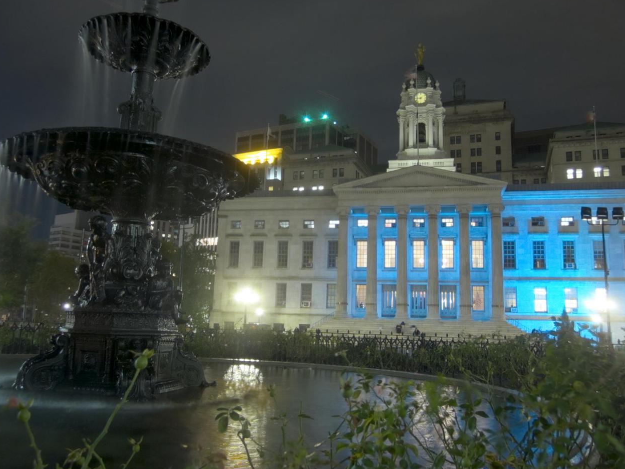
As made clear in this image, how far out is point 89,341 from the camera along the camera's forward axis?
380 inches

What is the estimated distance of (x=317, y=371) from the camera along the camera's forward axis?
15.4 meters

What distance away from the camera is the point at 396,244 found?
182 feet

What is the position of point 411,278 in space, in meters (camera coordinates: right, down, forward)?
(10.45, 4.61, 54.94)

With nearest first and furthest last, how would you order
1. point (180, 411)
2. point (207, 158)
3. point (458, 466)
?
1. point (458, 466)
2. point (180, 411)
3. point (207, 158)

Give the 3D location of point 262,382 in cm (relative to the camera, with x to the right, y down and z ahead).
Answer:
(-114, 335, 1185)

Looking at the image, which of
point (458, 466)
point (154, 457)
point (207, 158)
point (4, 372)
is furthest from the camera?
point (4, 372)

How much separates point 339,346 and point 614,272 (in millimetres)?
46600

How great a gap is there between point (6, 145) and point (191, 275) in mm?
53270

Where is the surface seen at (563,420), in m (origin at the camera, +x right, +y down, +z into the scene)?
(1.41, 1.04, 2.93)

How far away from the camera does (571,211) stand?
179 feet

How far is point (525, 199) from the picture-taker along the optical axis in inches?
2196

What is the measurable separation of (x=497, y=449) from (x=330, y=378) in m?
11.4

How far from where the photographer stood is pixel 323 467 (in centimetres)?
540

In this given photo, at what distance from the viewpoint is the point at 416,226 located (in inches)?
2212

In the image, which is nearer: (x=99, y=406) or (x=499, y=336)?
(x=99, y=406)

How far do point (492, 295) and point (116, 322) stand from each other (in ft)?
153

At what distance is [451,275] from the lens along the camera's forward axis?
178 ft

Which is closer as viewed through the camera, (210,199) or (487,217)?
(210,199)

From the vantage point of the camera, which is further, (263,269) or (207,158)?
(263,269)

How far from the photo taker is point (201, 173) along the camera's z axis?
33.3 ft

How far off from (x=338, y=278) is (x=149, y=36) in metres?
44.8

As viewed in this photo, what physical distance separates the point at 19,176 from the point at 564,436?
1175 cm
